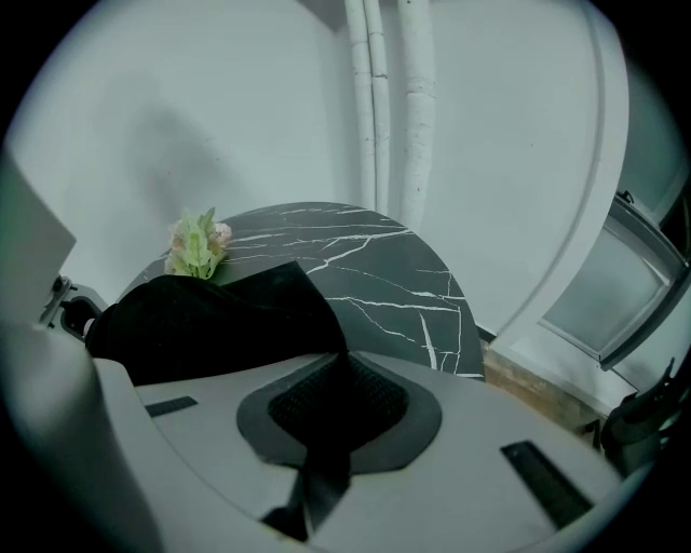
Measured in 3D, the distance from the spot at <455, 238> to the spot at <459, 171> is 0.25 meters.
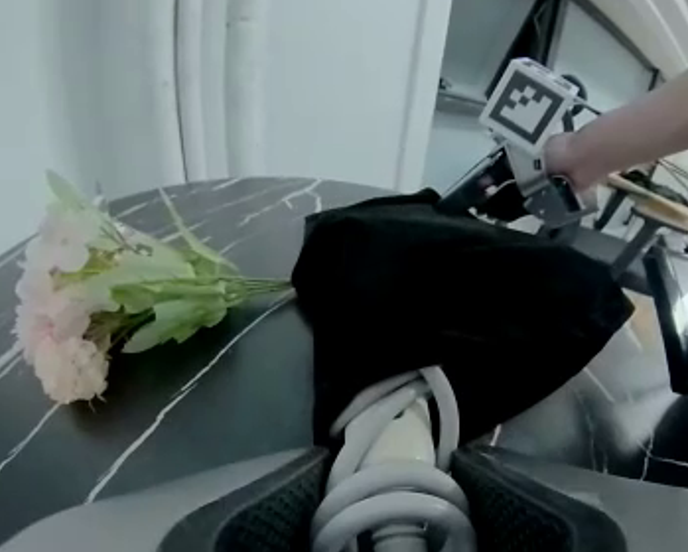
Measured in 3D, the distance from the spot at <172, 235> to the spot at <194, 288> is 0.19 meters.
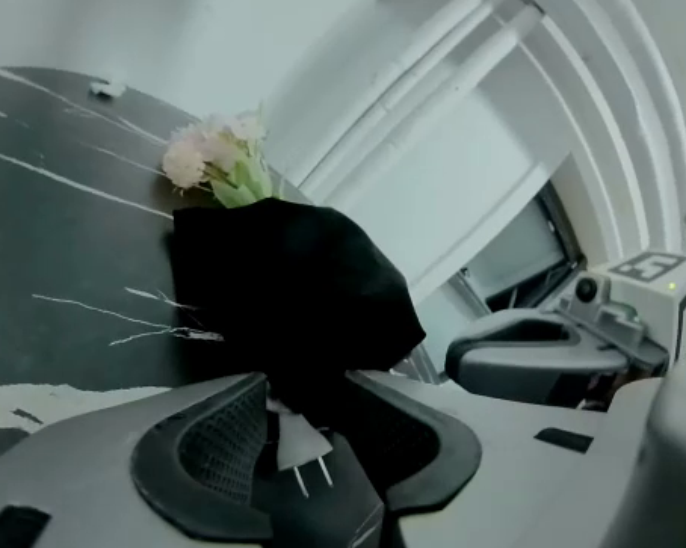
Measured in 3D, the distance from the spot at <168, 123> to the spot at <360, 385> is 0.43 meters.
